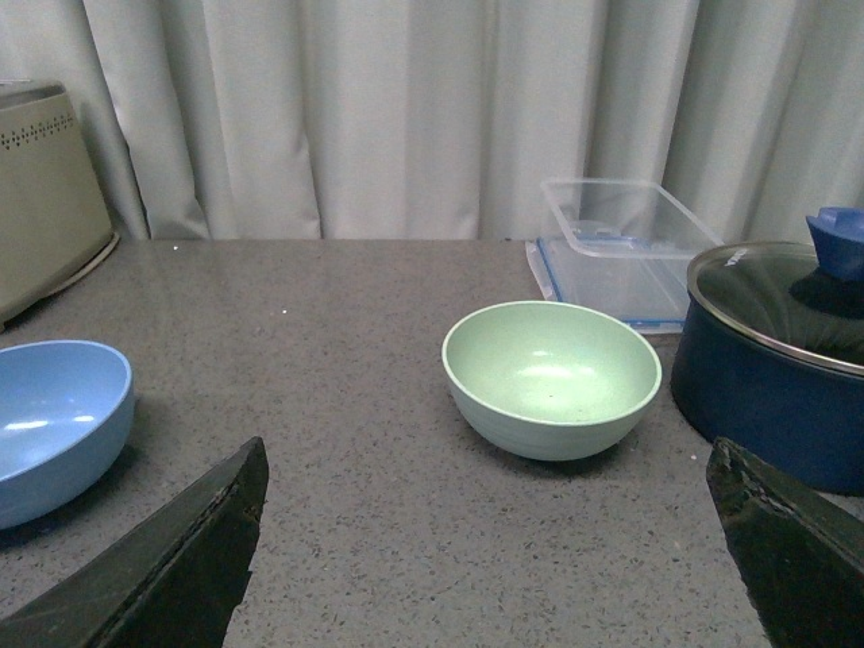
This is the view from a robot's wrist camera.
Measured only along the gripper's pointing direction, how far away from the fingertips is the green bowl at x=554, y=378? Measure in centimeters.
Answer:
25.3cm.
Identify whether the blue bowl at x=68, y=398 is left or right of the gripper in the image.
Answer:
Left.
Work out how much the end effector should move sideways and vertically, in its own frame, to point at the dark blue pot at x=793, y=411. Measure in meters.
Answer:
Right: 0.198m / down: 0.123m.
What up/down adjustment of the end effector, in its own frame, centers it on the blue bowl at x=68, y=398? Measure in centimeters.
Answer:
Down: 15.4cm.
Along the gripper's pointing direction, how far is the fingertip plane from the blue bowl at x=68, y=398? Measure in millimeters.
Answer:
217mm.
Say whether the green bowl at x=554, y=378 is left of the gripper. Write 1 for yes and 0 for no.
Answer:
0
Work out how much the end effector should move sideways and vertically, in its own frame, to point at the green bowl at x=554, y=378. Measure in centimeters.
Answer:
Right: 8.1cm / down: 16.1cm.
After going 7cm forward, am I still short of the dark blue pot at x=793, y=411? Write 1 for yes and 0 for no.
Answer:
1
